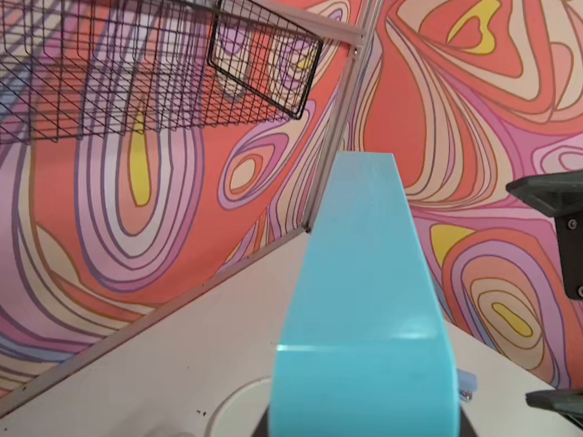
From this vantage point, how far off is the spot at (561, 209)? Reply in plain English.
Along the camera's viewing axis, the spot at (561, 209) is 0.206 m out.
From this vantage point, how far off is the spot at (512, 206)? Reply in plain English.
Along the camera's viewing axis, the spot at (512, 206) is 0.667 m out.
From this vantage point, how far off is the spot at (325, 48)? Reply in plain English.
Along the camera's viewing axis, the spot at (325, 48) is 0.706 m out.
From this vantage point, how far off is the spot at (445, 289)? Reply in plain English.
Along the camera's viewing axis, the spot at (445, 289) is 0.808 m out.
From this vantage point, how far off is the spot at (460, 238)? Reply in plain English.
Along the camera's viewing axis, the spot at (460, 238) is 0.752 m out.
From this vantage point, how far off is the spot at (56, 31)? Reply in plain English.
Along the camera's viewing axis, the spot at (56, 31) is 0.386 m out.
